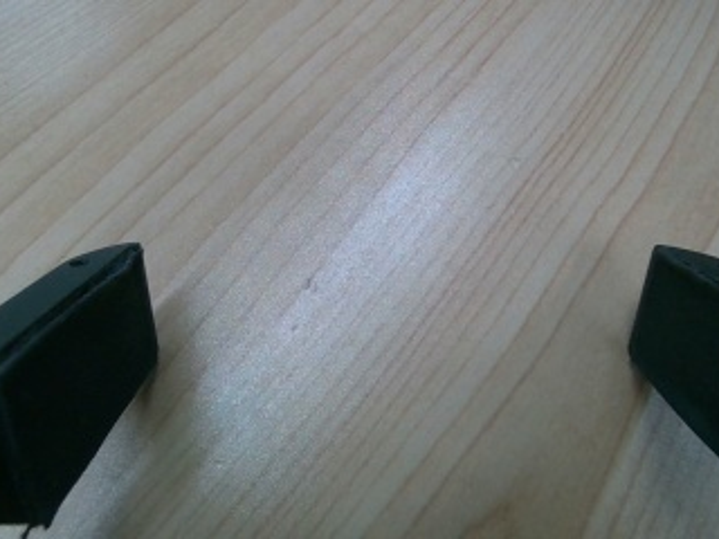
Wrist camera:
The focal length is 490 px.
The distance from the camera to the table at column 414, row 214 comes out to 4.3 in.
Looking through the camera, the spot at column 41, row 270 is about 4.1 in away.
Taking depth into account, the table at column 414, row 214 and the spot at column 279, row 133 are 1.5 in apart.
Of the spot at column 697, row 380 and the spot at column 25, row 250, the one nearer the lens is the spot at column 697, row 380.
In the depth comparison of the spot at column 279, row 133 and the spot at column 472, row 504, the closer one is the spot at column 472, row 504.
